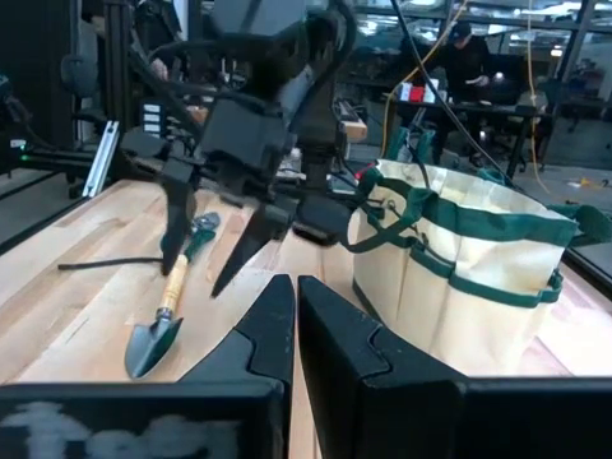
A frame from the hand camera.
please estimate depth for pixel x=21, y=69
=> 270.3 centimeters from the camera.
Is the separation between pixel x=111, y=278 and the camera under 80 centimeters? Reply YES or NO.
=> YES
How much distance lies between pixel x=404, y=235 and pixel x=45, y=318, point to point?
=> It's about 32.9 centimeters.
